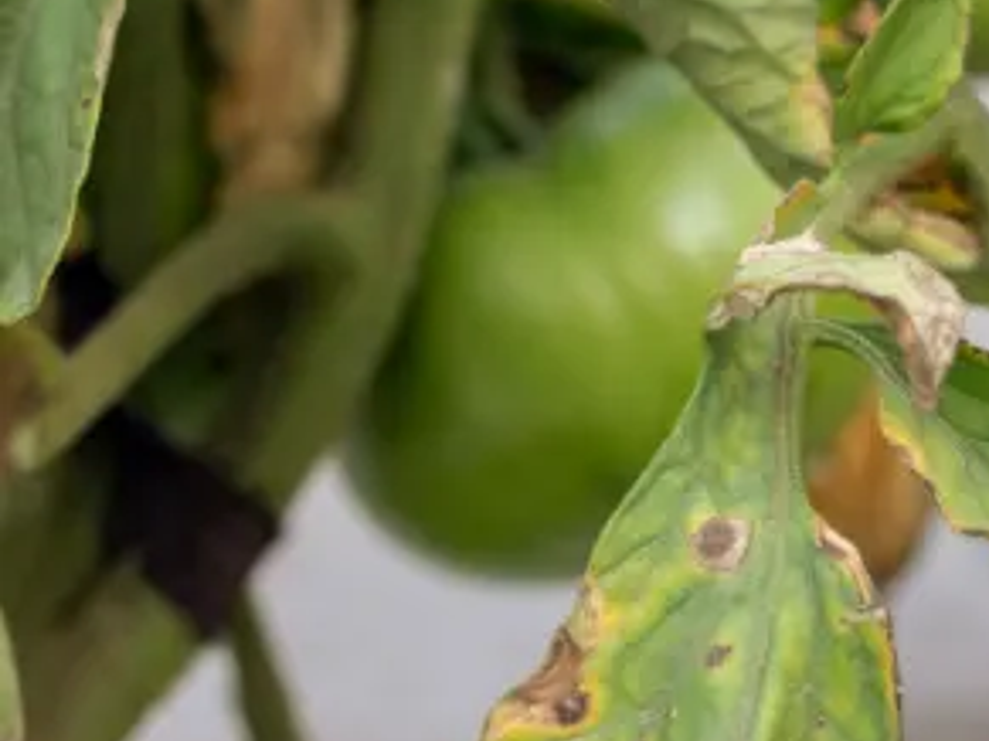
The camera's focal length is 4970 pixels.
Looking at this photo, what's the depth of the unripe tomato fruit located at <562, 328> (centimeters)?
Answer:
65.7
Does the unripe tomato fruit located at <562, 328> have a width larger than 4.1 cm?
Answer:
Yes.
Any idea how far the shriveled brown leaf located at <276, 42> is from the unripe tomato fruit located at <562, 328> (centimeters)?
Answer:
6.1
